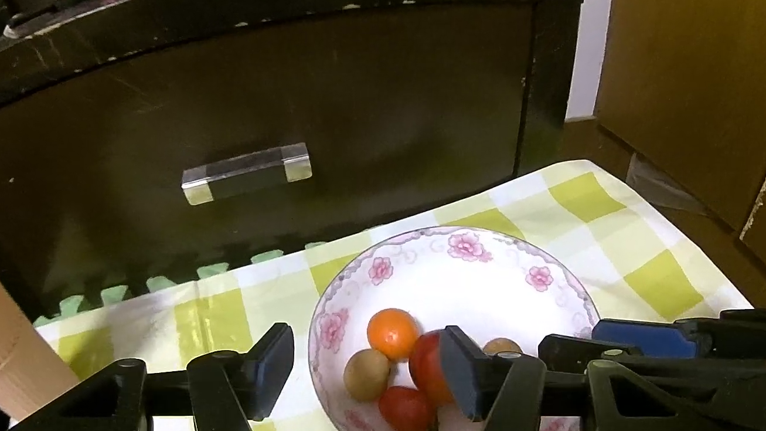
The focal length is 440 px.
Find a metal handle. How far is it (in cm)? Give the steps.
Pixel: (274, 166)
Endpoints: (182, 188), (309, 158)
Size in pixels = √((309 − 182)² + (188 − 158)²) = 130 px
Physical size ≈ 9.0 cm
Distance = focal length × physical size / size in pixels = 440 × 9.0 / 130 = 30.5 cm
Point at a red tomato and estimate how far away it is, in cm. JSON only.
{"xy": [407, 410], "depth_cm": 22.6}
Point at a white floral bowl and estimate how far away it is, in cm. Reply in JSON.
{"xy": [489, 282], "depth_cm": 30.9}
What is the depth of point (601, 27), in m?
0.761
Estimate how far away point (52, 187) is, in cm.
26.0
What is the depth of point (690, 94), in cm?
60.8
